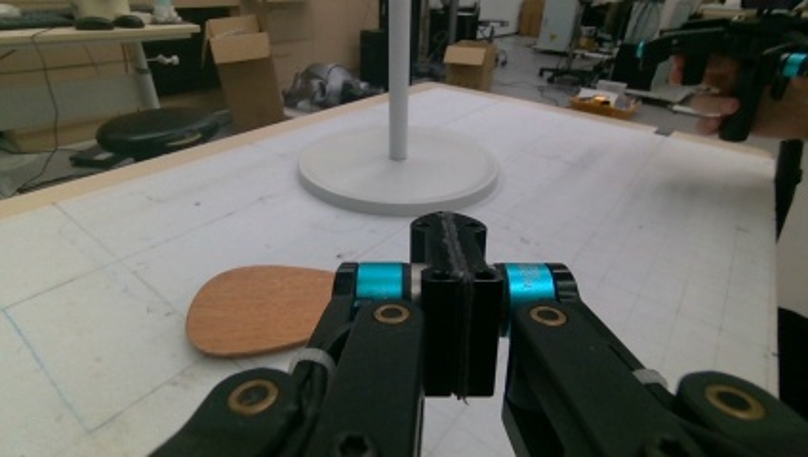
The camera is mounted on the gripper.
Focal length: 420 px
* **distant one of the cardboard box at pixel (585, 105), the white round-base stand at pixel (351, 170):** The cardboard box
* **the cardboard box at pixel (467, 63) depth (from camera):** 2.923 meters
